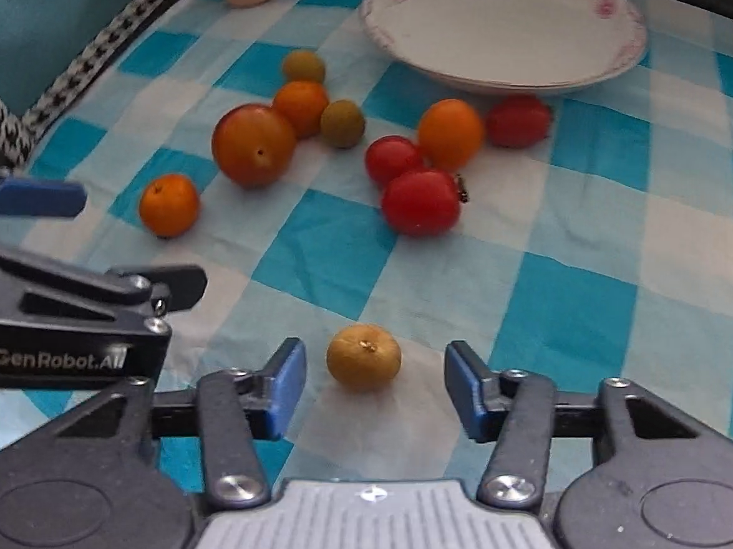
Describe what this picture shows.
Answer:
Robot gripper jaws are on either side of a small round yellowish-brown fruit on a blue and white checked cloth, with red, orange and greenish fruits and a white dish beyond.
Give me the range from the camera to the small orange at (169, 206). Give it in inches.
Answer:
8.5 in
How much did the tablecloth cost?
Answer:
Can't tell from the photo
2 in of clearance, enough for the small yellow fruit at (365, 357)?
Answer:
yes
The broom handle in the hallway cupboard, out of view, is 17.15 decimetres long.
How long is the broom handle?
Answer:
The broom handle is 17.15 decimetres long.
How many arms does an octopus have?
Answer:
Eight
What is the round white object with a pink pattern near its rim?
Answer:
A plate or shallow bowl
